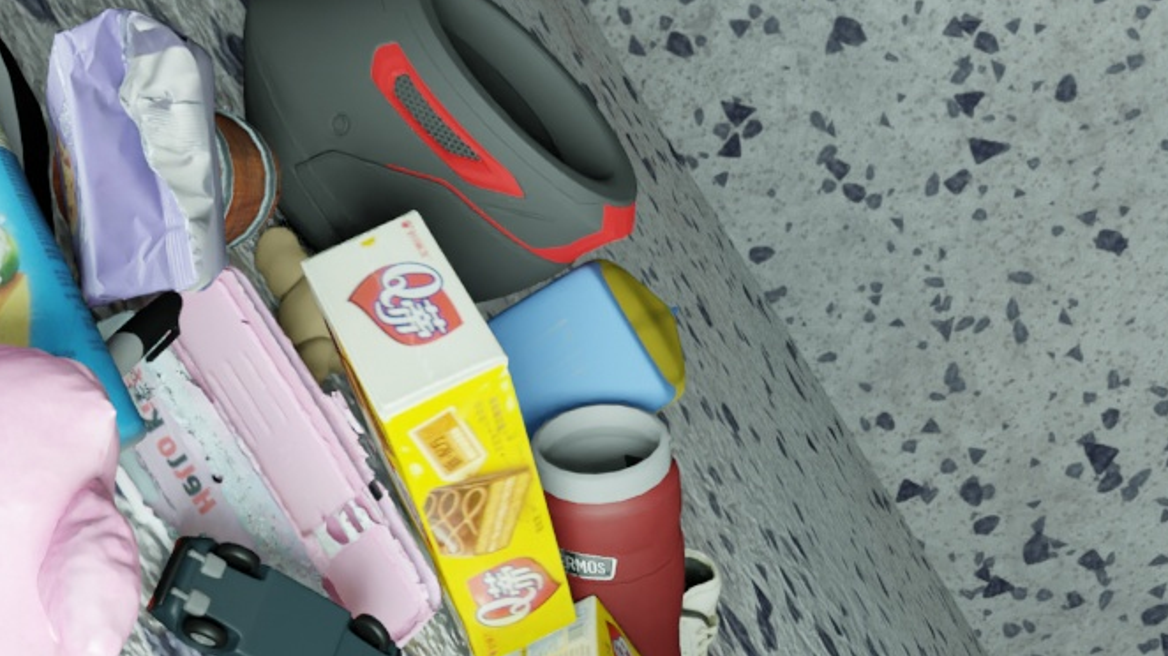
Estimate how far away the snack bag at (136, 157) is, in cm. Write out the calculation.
Endpoints: (117, 8), (153, 295)
True span ≈ 11.2 cm
Span in pixels = √((153 − 117)² + (295 − 8)²) = 289 px
Focal length ≈ 1620 px
Distance from the camera = focal length × true span ÷ span in pixels = 1620 × 11.2 ÷ 289 = 62.8 cm
